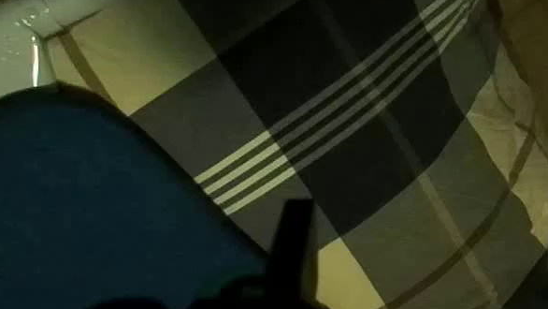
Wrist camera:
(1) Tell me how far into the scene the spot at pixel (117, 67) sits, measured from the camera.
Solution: 46.8 centimeters
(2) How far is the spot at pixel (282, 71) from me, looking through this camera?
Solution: 46.2 centimeters
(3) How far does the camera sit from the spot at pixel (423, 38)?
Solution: 47.7 centimeters
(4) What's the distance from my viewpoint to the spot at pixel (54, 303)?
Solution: 49.4 centimeters
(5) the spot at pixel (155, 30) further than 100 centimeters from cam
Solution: No
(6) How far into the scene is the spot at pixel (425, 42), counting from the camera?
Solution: 47.8 centimeters
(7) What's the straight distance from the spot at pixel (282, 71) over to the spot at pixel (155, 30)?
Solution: 8.6 centimeters
